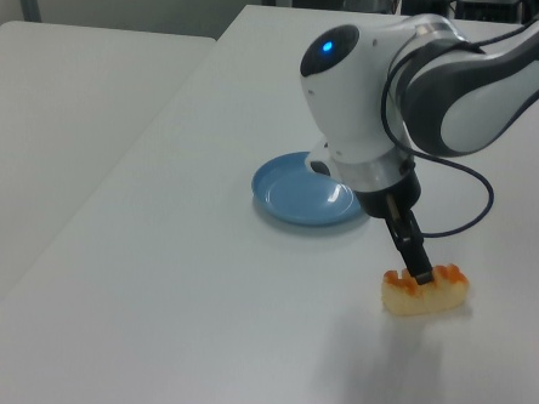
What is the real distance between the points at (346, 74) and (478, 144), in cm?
14.6
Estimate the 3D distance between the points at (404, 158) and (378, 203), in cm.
6.6
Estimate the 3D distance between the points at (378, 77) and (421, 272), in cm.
25.8
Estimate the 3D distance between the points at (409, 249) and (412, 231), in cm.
3.1
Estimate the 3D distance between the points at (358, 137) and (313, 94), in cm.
7.1
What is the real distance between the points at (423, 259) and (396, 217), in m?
0.058
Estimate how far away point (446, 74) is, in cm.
69.6
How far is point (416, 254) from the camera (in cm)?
87.4
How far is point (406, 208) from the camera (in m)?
0.873
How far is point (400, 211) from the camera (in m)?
0.874
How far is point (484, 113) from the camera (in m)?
0.690
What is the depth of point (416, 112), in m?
0.708
